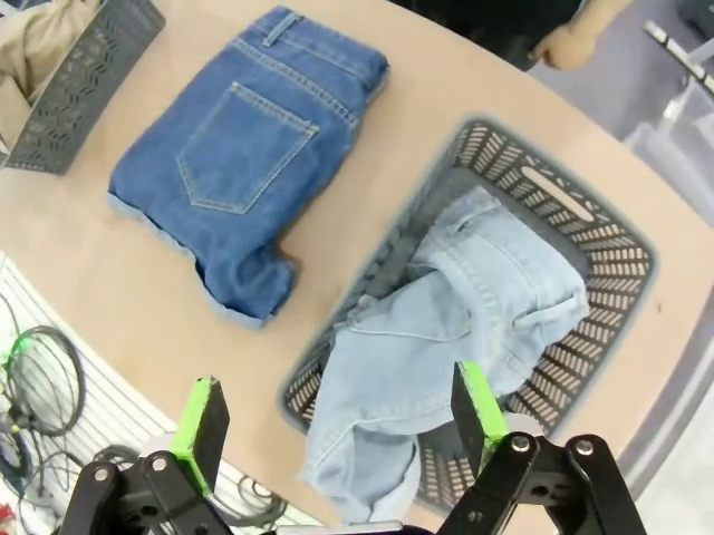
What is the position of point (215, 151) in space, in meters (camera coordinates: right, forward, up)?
(-0.151, 0.405, 0.137)

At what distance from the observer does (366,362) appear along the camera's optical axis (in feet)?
0.981

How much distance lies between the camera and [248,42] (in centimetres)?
40.9

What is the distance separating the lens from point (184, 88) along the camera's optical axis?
1.386 feet

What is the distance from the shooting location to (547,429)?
1.030 feet

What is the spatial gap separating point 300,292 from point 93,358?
1.584 feet

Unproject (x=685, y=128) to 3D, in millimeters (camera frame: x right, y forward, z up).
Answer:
(1283, 1127, 584)

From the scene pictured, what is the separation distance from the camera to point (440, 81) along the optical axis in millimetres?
424

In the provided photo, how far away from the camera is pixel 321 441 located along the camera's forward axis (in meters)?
0.269

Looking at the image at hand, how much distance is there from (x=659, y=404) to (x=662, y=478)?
301 mm

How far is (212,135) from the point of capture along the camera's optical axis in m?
0.411

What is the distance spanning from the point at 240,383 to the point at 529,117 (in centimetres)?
46.0

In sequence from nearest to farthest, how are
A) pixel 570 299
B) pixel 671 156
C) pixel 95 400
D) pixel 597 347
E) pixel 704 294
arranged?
pixel 570 299 < pixel 597 347 < pixel 704 294 < pixel 95 400 < pixel 671 156

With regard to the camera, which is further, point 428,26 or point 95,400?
point 95,400

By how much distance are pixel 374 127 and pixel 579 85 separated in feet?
4.034

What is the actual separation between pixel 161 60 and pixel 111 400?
58.3 cm

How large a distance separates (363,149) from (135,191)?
269 millimetres

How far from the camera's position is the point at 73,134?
440 millimetres

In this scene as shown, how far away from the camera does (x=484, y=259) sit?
0.308m

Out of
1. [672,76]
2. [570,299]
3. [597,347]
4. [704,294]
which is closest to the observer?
[570,299]

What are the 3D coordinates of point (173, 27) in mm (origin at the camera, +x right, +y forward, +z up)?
(-258, 454, 354)

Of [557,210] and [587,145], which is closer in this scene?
[557,210]

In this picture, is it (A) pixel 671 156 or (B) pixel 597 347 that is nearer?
(B) pixel 597 347
